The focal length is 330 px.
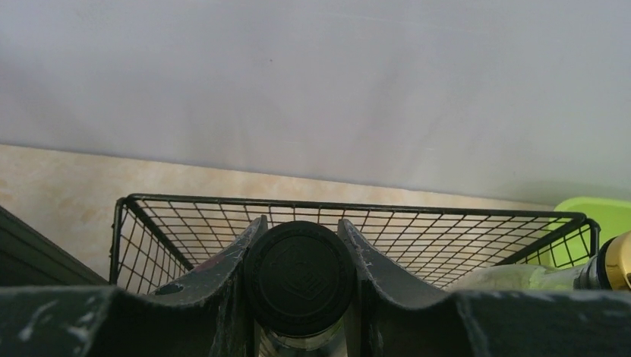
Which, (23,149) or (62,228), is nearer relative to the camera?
(62,228)

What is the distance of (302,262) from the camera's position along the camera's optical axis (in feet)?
0.30

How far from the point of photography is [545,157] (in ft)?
1.24

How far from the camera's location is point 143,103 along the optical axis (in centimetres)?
36.8

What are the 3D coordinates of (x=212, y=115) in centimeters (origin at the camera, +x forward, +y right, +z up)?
(37.4, -11.7, 7.2)

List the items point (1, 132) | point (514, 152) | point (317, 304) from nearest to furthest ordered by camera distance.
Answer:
point (317, 304) → point (514, 152) → point (1, 132)

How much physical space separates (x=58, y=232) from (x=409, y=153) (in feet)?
1.45

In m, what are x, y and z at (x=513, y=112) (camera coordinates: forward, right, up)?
(0.327, 0.198, 0.066)

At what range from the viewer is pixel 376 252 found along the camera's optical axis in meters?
0.10

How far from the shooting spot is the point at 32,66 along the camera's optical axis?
0.34m

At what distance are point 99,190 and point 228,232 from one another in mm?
188

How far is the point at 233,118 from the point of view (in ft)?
1.23

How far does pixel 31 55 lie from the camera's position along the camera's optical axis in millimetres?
323

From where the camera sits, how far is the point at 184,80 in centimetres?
33.4

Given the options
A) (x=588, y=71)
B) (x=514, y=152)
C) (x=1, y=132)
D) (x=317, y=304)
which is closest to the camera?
(x=317, y=304)

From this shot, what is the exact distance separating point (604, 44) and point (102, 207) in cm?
54.5

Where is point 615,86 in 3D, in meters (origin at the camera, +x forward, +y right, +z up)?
(0.290, 0.266, 0.081)

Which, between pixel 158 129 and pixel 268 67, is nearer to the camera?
pixel 268 67

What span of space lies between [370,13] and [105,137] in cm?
36.9

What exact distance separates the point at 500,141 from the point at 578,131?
0.237 feet

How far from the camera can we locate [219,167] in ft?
1.50

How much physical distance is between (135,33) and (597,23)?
0.38 m

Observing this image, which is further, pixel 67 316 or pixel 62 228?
pixel 62 228
